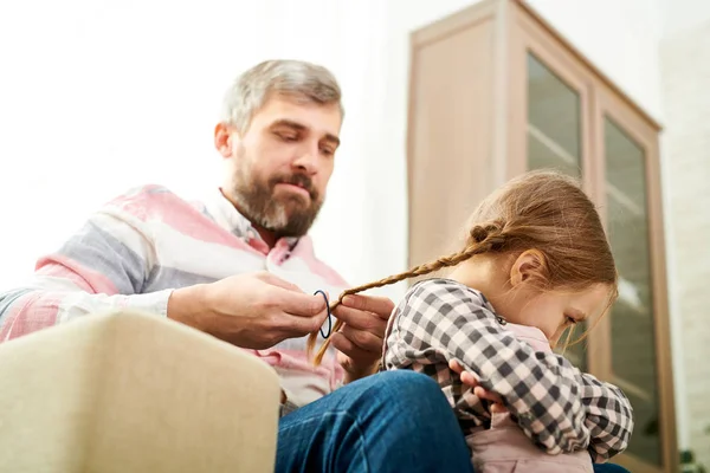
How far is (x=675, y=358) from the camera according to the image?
3531 millimetres

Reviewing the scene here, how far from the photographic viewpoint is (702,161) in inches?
144

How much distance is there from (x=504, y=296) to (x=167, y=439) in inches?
21.4

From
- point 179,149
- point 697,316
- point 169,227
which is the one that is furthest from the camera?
point 697,316

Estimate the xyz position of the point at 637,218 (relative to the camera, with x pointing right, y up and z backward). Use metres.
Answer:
(1.07, 0.07, -3.15)

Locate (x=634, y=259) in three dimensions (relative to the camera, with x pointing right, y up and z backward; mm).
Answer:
(1030, -85, -3066)

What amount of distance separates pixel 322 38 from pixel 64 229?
990mm

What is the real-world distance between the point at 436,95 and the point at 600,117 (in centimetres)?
69

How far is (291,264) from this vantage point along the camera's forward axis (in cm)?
158

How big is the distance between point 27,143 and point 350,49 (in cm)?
107

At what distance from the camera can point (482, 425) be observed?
1012 millimetres

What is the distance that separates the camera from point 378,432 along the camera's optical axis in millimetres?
847

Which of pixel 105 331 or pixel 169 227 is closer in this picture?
pixel 105 331

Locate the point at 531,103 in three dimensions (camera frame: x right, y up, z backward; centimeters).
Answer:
(55, 41, -259)

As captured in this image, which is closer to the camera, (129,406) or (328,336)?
(129,406)

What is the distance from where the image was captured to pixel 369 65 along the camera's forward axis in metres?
2.47

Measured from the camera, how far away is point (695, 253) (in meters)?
3.60

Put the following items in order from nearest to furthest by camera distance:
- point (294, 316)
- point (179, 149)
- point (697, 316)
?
point (294, 316) → point (179, 149) → point (697, 316)

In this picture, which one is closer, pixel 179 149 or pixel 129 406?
pixel 129 406

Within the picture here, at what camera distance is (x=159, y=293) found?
3.71ft

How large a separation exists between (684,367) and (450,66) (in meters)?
1.80

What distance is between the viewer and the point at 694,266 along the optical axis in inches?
141

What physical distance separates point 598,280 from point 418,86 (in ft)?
5.32
